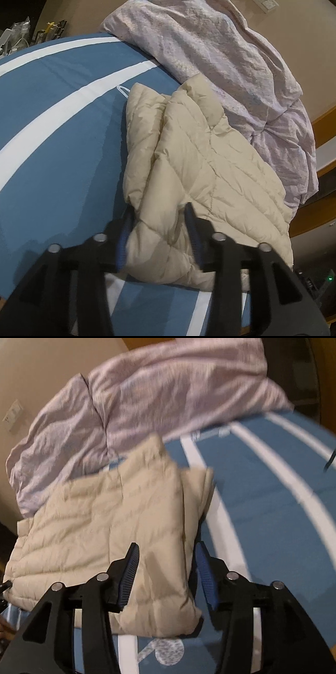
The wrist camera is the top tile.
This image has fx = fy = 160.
the spot at pixel 253,215 distance from lens ... 18.0 cm.
the spot at pixel 36,251 distance from lens ... 7.7 cm.
the crumpled lilac duvet at 225,51 distance from lens ... 35.1 cm.
the spot at pixel 95,282 distance from lens ... 4.5 cm.
